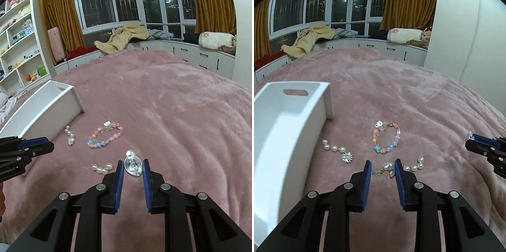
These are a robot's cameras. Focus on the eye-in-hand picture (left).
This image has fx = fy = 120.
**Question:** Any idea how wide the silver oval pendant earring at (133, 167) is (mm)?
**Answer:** 17

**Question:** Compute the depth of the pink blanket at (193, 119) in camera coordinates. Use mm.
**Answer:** 258

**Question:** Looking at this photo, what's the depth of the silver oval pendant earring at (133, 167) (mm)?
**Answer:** 115

